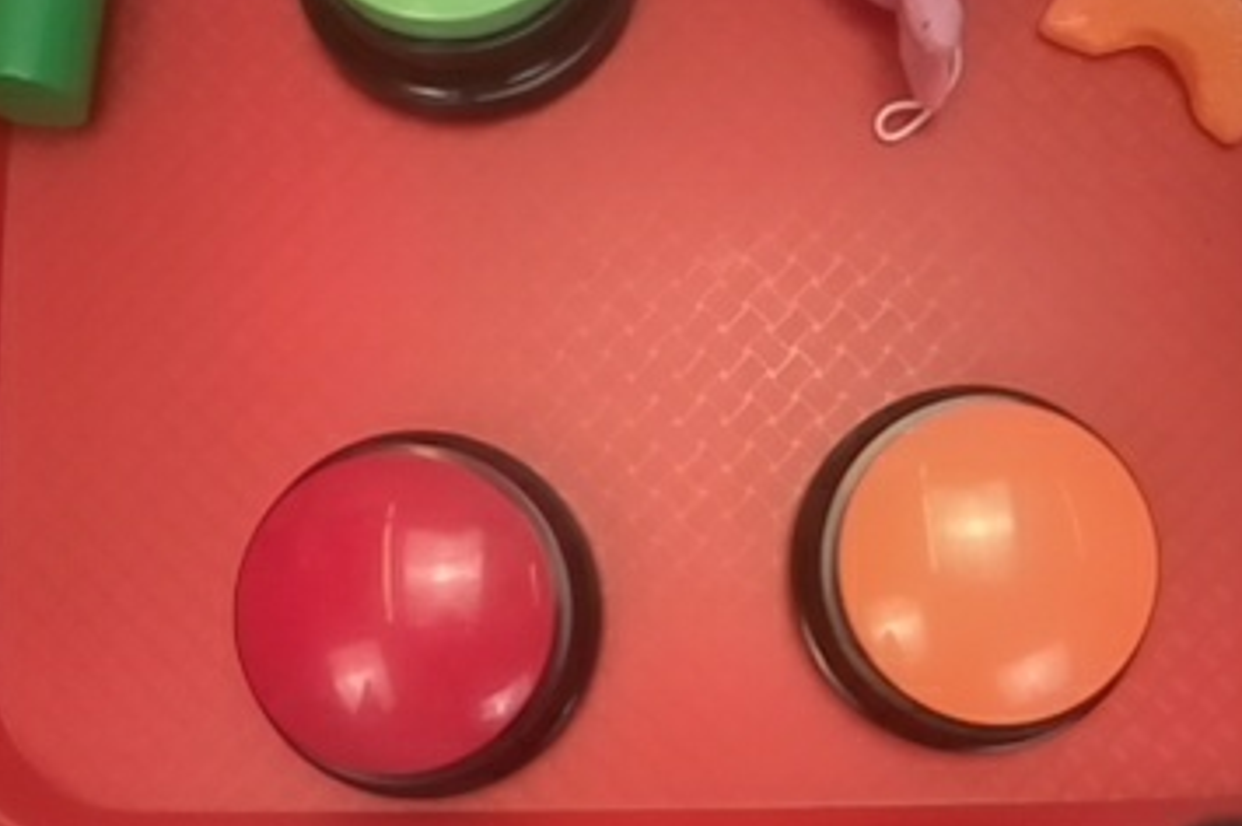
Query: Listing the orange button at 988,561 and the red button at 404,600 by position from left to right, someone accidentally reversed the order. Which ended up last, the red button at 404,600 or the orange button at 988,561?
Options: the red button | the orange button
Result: the red button
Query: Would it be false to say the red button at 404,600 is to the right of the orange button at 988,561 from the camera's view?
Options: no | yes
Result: yes
